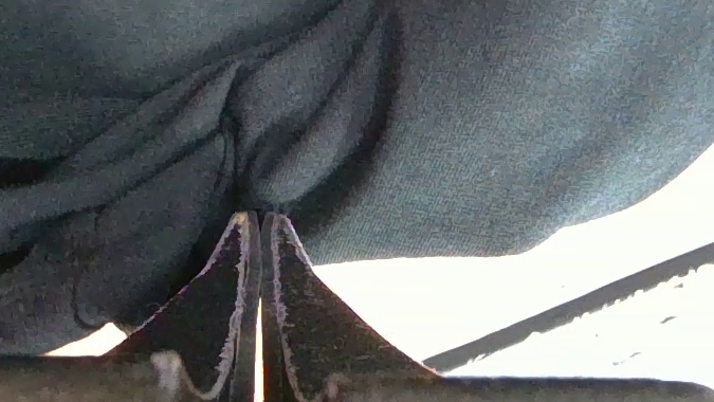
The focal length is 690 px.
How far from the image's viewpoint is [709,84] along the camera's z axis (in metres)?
0.14

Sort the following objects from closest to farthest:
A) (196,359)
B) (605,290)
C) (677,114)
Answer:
(196,359), (677,114), (605,290)

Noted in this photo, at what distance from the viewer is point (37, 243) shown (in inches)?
5.04

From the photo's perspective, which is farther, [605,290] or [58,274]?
[605,290]

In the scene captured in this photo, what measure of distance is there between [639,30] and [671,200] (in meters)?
0.18

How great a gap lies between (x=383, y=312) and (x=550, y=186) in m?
0.13

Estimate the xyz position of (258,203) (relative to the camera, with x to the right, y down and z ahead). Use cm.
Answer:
(-2.0, 0.0, 13.9)

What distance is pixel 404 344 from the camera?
28.1 cm

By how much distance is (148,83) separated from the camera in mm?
132

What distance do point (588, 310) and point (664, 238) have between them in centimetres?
4.8

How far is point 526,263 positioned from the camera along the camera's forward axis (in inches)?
10.90

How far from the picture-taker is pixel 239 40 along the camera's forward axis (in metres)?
0.14

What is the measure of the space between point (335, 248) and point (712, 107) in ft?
0.27

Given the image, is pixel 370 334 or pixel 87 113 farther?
pixel 87 113

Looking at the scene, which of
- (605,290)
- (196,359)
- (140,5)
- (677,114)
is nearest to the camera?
(196,359)

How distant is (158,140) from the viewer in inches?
5.17

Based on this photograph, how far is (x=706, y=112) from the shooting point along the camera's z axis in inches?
5.79

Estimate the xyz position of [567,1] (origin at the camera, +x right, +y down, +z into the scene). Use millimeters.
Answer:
(36, -35, 121)

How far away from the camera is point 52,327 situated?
12.6 centimetres

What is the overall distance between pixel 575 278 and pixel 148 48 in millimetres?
232

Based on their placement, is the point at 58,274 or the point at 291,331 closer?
the point at 291,331

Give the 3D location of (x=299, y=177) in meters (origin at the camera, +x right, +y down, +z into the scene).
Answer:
(-0.012, -0.005, 0.137)

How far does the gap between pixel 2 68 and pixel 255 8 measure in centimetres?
4.9
